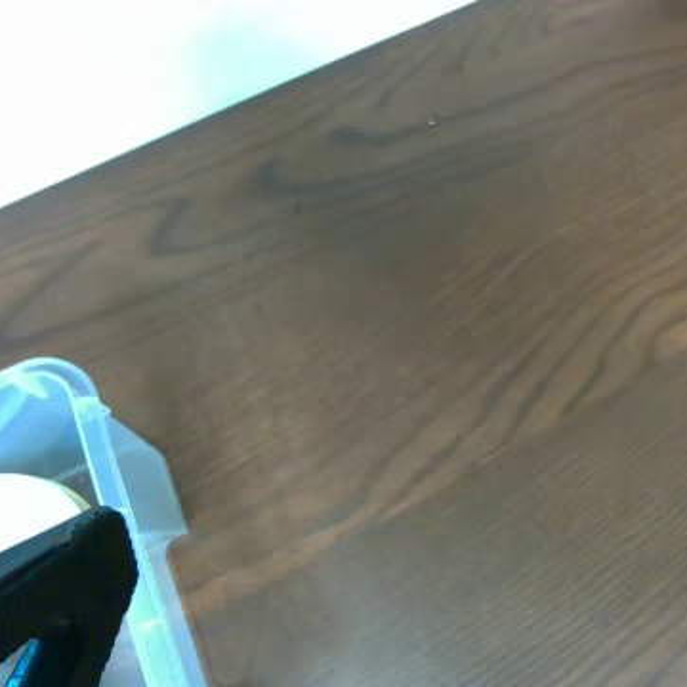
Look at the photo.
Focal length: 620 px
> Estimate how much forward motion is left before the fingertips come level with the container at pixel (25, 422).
0.204 m
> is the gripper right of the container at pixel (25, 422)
Yep
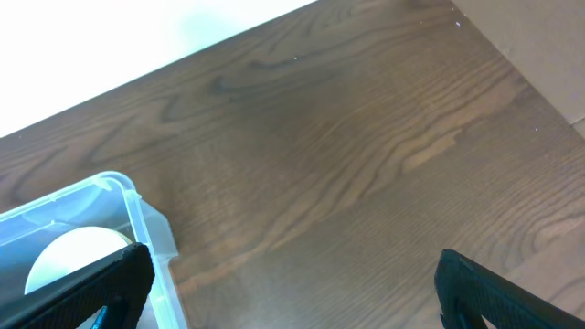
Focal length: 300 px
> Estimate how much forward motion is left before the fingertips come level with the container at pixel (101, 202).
0.203 m
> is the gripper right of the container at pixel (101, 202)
Yep
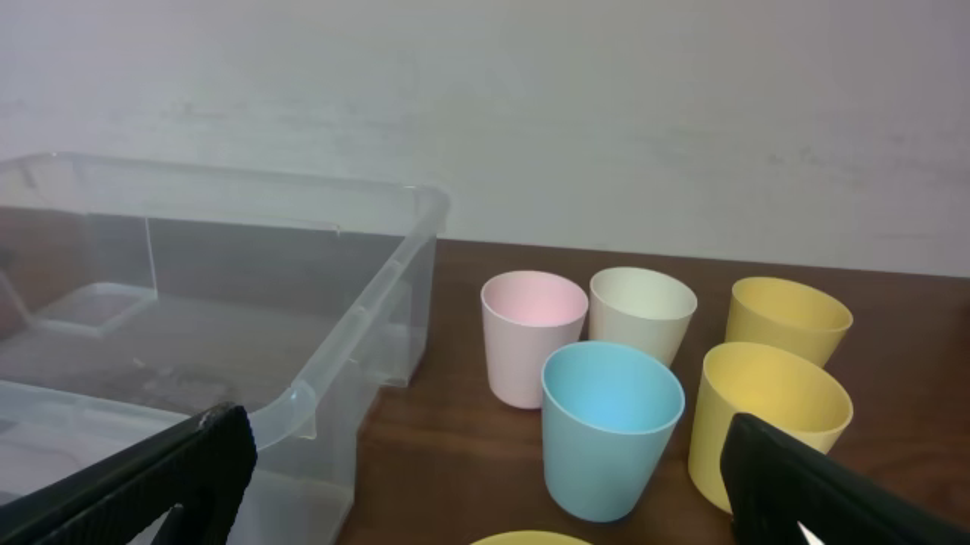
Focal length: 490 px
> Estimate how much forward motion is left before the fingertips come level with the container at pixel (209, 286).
0.324 m
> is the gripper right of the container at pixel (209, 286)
Yep
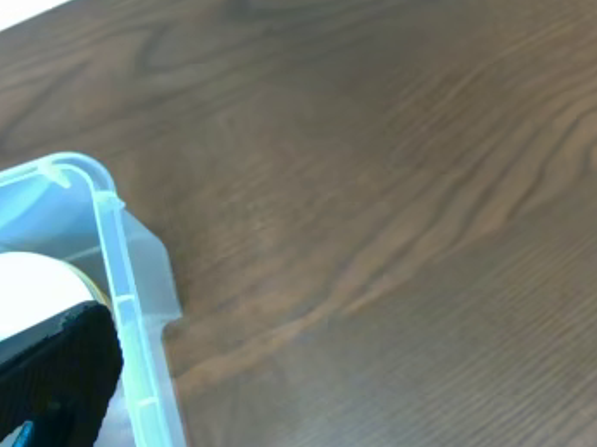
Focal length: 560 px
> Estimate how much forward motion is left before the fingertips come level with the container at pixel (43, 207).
0.203 m
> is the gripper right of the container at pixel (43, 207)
Yep
